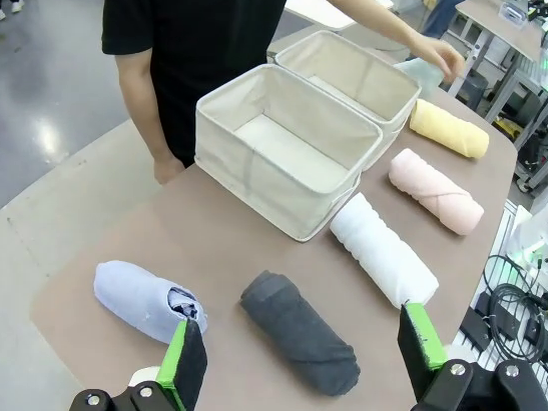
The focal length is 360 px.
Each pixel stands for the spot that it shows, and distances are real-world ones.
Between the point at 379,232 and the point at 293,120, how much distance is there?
31.5 cm

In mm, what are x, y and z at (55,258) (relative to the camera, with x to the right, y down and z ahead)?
(-965, 230, 1393)

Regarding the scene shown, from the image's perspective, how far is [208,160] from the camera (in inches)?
25.77

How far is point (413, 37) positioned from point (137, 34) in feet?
1.94

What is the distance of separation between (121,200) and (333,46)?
123.7cm

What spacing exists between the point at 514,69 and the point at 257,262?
7.475 feet

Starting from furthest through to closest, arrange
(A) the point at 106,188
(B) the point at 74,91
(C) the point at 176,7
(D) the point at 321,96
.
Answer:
(B) the point at 74,91 → (A) the point at 106,188 → (D) the point at 321,96 → (C) the point at 176,7

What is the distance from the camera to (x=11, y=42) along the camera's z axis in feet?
7.51

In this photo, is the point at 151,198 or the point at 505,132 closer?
the point at 151,198

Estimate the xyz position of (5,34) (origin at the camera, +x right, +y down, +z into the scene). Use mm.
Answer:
(-2393, -1577, 2359)

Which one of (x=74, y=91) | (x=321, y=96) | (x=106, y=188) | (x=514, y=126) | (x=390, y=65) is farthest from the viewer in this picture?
(x=514, y=126)

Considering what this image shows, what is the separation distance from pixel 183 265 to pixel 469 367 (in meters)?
0.53

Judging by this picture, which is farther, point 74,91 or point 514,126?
point 514,126

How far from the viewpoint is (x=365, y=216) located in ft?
1.98

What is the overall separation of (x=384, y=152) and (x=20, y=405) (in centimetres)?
154.1

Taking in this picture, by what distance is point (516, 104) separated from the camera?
2511mm

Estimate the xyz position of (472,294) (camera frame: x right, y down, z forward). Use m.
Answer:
(0.397, 0.174, 0.635)

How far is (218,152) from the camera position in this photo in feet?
2.02

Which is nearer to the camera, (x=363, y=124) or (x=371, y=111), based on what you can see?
(x=363, y=124)

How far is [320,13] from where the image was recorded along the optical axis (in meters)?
1.21

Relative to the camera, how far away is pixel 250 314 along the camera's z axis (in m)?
0.50

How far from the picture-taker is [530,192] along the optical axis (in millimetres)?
2221

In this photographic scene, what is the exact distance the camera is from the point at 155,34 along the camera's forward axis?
644 mm
